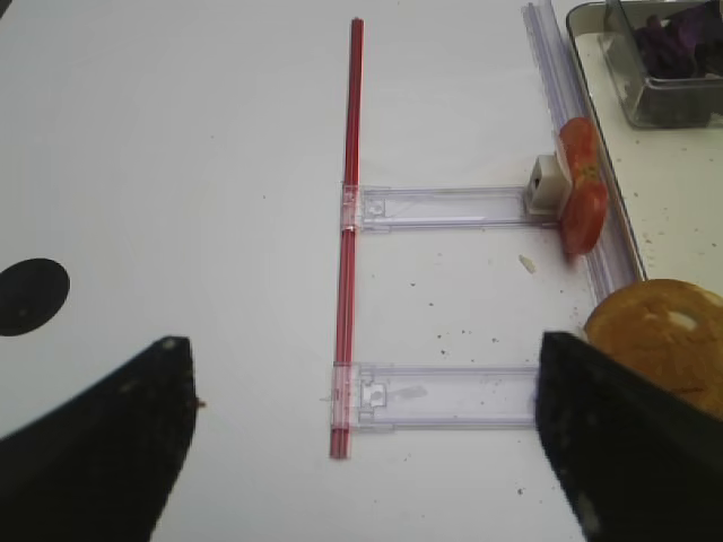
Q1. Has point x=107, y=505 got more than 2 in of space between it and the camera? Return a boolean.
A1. true

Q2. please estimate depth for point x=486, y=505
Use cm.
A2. Somewhere near 29.4 cm.

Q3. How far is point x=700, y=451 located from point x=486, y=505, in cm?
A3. The distance is about 24.8 cm.

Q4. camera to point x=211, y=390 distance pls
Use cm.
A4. Around 33.6 cm.

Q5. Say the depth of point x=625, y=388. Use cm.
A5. It's roughly 9.1 cm from the lens.

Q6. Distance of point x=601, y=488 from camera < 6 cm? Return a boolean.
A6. false

